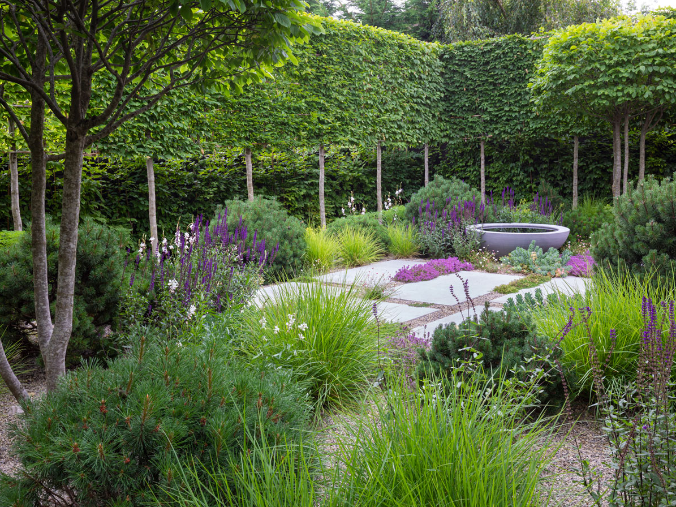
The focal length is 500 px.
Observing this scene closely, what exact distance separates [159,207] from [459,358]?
666 cm

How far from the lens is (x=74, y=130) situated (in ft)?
6.66

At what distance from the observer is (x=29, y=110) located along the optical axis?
16.3 ft

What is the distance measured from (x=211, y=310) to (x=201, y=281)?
25cm

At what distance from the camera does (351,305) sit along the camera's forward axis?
3.11 m

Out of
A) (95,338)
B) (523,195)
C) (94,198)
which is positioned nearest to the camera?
(95,338)

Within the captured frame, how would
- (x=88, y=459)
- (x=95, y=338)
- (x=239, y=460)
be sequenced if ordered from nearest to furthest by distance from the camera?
1. (x=88, y=459)
2. (x=239, y=460)
3. (x=95, y=338)

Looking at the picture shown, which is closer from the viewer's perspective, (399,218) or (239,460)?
(239,460)

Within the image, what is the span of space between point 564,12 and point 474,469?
57.1ft

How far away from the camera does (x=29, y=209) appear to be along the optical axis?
665 cm

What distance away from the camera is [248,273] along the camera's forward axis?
174 inches

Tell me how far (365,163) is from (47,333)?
11.2 metres

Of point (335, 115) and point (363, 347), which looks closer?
point (363, 347)

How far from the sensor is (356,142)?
982 centimetres

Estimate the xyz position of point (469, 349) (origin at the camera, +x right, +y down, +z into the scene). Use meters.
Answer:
(0.61, 0.45, 2.34)

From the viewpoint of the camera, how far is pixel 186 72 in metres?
2.45

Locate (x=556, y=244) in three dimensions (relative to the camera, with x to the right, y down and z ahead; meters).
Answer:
(3.29, -0.14, 7.58)

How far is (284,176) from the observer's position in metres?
10.3

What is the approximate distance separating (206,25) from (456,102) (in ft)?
34.8

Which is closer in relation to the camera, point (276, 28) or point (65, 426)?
point (65, 426)

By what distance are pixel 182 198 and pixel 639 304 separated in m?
7.41

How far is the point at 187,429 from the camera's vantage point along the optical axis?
1.51 meters

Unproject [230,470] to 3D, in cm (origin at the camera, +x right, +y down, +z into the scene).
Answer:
(-34, 68, 156)
